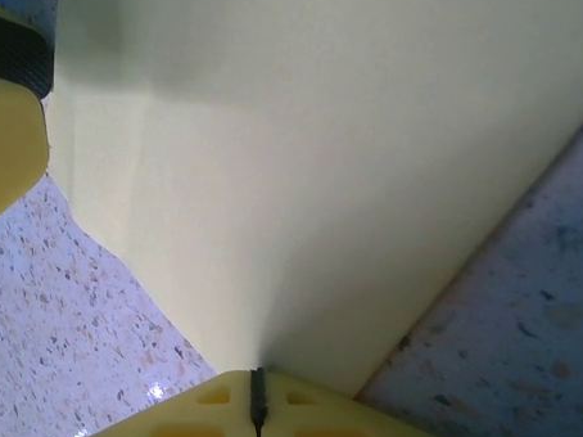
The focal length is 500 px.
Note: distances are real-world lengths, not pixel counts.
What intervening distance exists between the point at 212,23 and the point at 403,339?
57 millimetres

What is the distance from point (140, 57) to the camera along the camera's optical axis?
9.3cm

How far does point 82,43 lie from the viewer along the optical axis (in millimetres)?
104

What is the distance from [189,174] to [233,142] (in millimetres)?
14

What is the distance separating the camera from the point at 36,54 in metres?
0.11

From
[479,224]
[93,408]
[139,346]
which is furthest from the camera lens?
[93,408]

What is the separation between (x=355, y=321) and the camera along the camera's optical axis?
7.7 centimetres

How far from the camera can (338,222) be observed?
0.07m

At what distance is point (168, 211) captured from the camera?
99 millimetres

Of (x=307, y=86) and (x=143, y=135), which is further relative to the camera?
(x=143, y=135)

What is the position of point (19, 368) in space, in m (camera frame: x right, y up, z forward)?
(-0.101, -0.056, 0.180)

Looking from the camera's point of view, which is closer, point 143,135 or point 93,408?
point 143,135

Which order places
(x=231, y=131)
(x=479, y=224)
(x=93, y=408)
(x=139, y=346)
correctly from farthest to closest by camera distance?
1. (x=93, y=408)
2. (x=139, y=346)
3. (x=231, y=131)
4. (x=479, y=224)

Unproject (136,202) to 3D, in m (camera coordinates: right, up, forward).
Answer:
(-0.033, 0.003, 0.106)

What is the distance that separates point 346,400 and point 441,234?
0.03m

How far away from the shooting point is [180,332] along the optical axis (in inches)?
4.27

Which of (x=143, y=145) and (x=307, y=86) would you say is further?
(x=143, y=145)

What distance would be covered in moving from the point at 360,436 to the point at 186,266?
48 millimetres

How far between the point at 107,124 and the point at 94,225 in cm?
2.8

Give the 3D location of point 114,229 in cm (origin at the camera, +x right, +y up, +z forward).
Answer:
(-4.1, -0.3, 11.5)

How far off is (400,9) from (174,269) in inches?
2.63

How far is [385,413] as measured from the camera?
0.08 meters

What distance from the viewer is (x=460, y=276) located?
0.07 m
